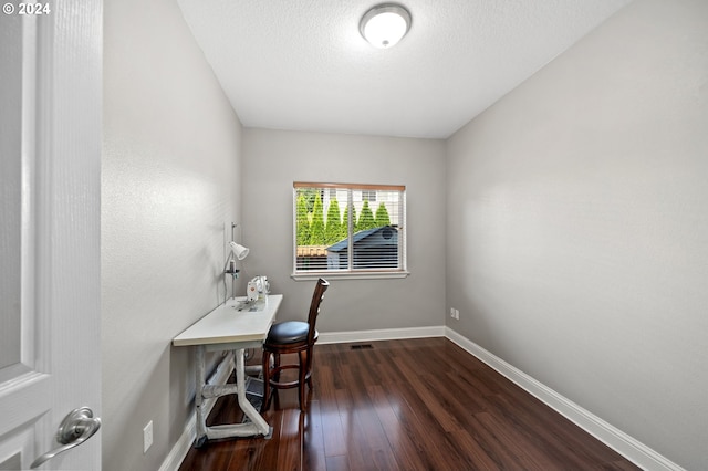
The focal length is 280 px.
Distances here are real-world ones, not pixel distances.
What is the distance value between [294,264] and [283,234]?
1.29 ft

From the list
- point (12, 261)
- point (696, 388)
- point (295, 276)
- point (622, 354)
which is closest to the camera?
point (12, 261)

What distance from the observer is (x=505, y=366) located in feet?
8.52

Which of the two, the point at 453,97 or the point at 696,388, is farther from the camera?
the point at 453,97

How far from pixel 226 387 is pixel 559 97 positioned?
10.4 ft

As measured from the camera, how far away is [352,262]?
360cm

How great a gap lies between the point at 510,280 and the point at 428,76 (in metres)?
1.97

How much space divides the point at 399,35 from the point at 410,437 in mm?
2611

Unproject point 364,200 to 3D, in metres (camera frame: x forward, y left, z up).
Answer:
(3.61, -0.14, 0.46)

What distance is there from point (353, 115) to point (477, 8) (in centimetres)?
157

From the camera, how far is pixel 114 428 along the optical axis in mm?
1086

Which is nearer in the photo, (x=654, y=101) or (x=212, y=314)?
(x=654, y=101)

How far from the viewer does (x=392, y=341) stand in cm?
350

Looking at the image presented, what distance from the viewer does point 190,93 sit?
183cm

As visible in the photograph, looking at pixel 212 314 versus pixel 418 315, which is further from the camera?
pixel 418 315

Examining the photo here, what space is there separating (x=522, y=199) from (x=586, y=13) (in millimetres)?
1283

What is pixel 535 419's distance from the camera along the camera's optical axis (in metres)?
1.98

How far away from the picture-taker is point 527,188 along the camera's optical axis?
239 centimetres

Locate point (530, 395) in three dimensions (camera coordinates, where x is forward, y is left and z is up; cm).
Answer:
(228, -145, -132)

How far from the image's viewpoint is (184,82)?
173 cm

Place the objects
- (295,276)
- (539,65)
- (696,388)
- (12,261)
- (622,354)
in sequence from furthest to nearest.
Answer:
(295,276) > (539,65) > (622,354) > (696,388) > (12,261)

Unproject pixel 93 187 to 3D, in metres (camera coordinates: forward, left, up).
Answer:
(0.67, 0.63, 0.12)

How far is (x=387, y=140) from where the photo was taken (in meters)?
3.62
